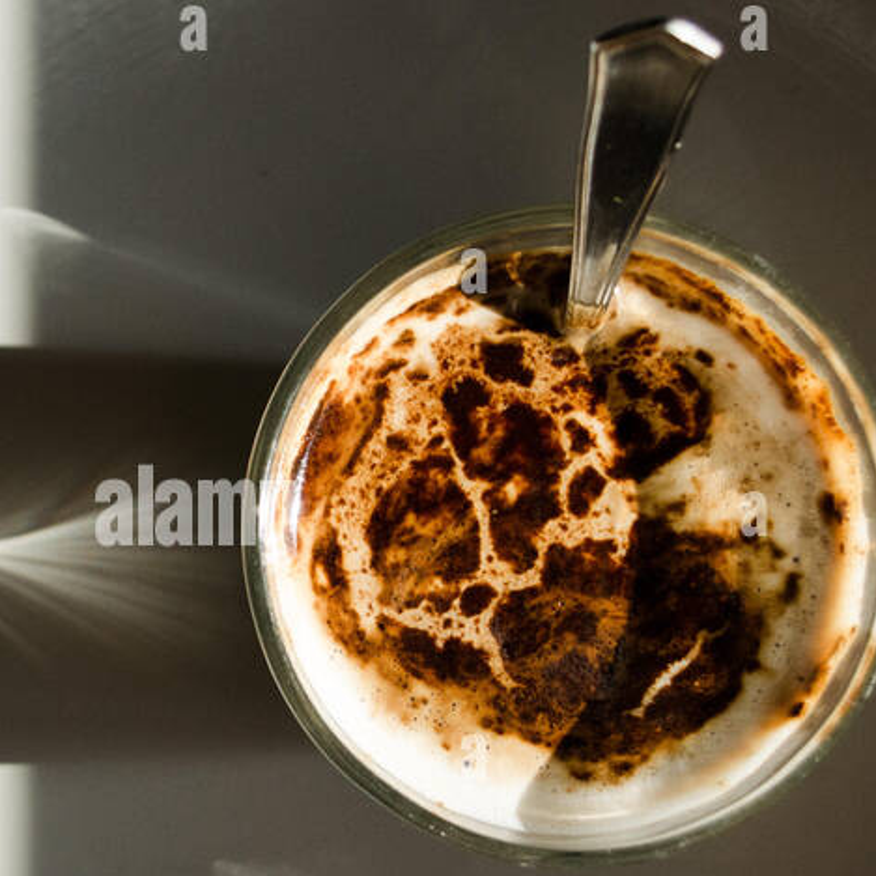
Prompt: The metal spoon vs the glass coffee cup, which is nearer the lens?
Response: Weighing the metal spoon against the glass coffee cup for camera distance, the nearer is the metal spoon.

Prompt: Next, the distance between the glass rim seen at (843, 395) and the glass coffee cup seen at (570, 542).
Response: The distance from the glass rim seen at (843, 395) to the glass coffee cup seen at (570, 542) is 4.1 cm.

